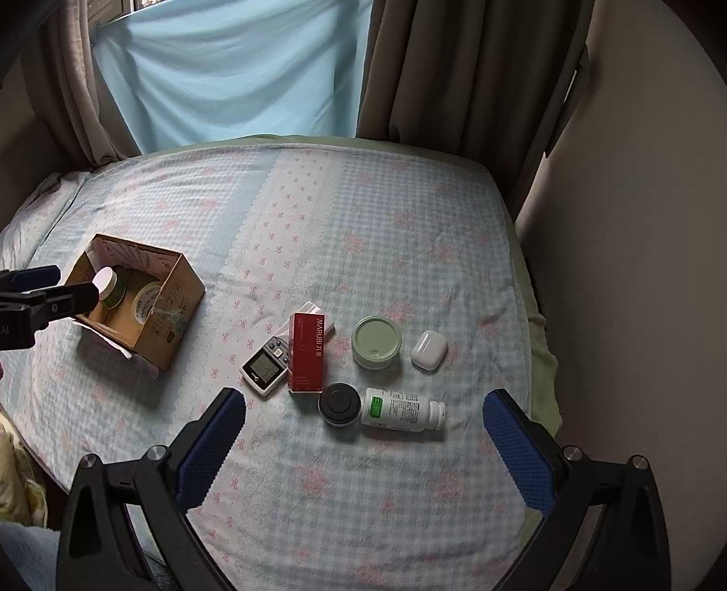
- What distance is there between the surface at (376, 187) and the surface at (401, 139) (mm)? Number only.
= 292
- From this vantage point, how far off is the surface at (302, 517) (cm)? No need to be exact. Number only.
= 28
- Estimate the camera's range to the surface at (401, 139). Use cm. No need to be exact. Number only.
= 77
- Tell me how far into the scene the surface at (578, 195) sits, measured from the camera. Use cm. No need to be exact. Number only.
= 52
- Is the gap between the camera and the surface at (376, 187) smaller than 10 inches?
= No
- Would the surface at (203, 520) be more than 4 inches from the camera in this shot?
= Yes
